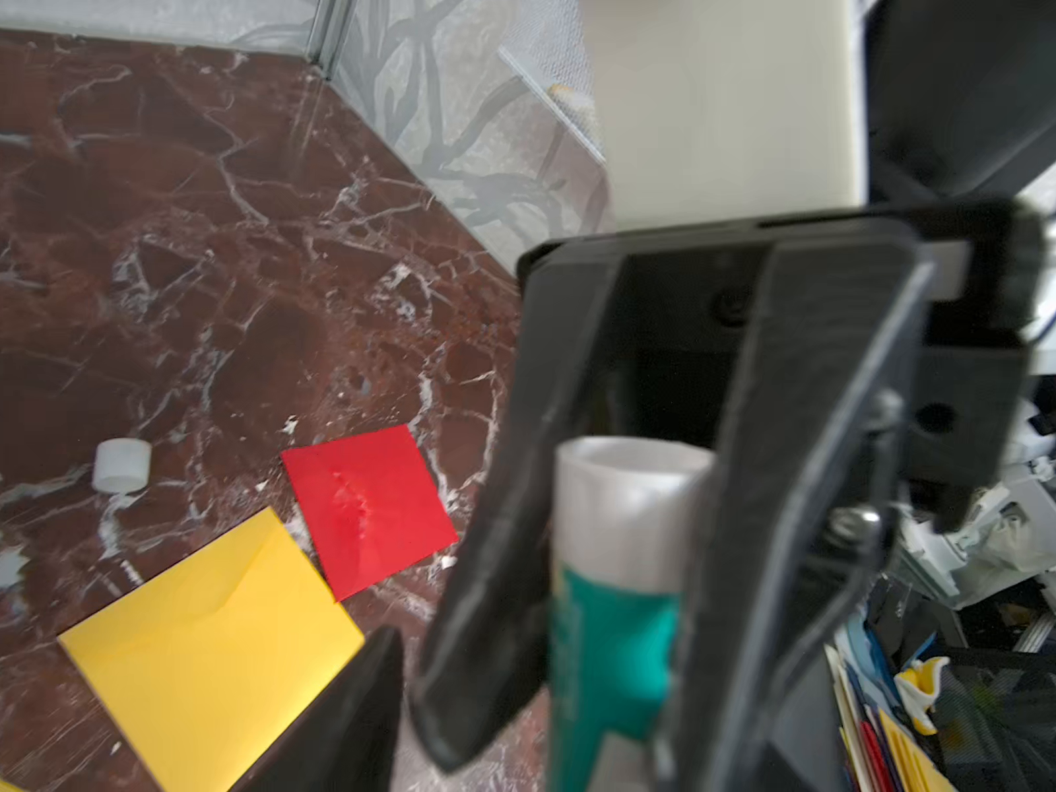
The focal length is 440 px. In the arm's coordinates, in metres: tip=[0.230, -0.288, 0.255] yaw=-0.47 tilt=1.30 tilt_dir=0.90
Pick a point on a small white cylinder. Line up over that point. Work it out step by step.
Small white cylinder: at (119, 474)
Going straight down, the gripper lands at: (269, 767)
Error right in the image ≈ -0.128 m
Error up in the image ≈ 0.113 m
Image right, in the arm's axes = (cos(yaw), sin(yaw)) = (cos(-0.47), sin(-0.47)) = (0.892, -0.453)
Image up, in the arm's axes = (-sin(yaw), cos(yaw)) = (0.453, 0.892)
Move = error right × image right + error up × image up = -0.128 × (0.892, -0.453) + 0.113 × (0.453, 0.892) = (-0.063, 0.159) m
Goal = tip + move = (0.230, -0.288) + (-0.063, 0.159) = (0.167, -0.129) m
Distance to move = √((-0.063)² + 0.159²) = 0.171 m
Lined up to begin with (within 0.02 m)? 0.171 ≥ 0.02, so no
